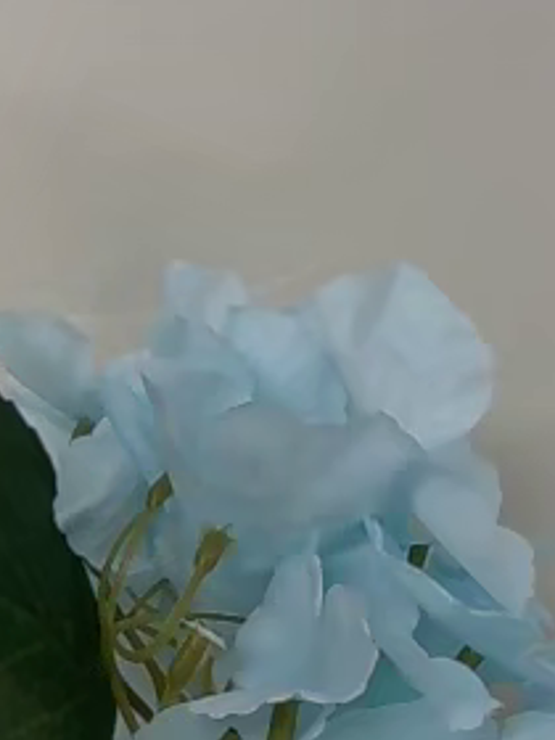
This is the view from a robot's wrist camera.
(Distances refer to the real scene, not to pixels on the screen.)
est. distance the spot at <321, 133> to the spot at <553, 490>: 0.104 m
the spot at <553, 490> z distance from camera: 0.255 m
the spot at <437, 178> / the spot at <40, 265> distance: 0.100 m
Euclidean the spot at <384, 56>–the spot at <302, 249>: 0.052 m
